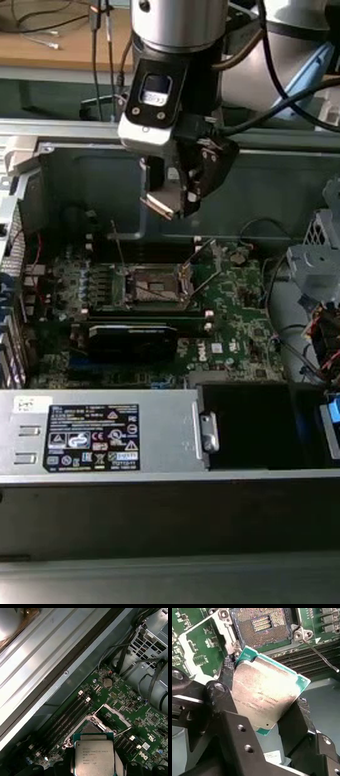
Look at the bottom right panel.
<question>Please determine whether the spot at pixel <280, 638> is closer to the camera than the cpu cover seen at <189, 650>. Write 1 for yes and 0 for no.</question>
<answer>0</answer>
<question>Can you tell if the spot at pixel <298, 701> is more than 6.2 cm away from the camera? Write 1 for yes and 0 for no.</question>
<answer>1</answer>
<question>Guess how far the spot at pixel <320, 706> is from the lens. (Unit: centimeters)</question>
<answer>27.4</answer>
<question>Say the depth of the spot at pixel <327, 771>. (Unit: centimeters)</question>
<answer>9.2</answer>
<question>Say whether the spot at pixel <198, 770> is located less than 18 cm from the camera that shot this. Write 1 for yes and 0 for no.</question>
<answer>1</answer>
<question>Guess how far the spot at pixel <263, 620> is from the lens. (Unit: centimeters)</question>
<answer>26.1</answer>
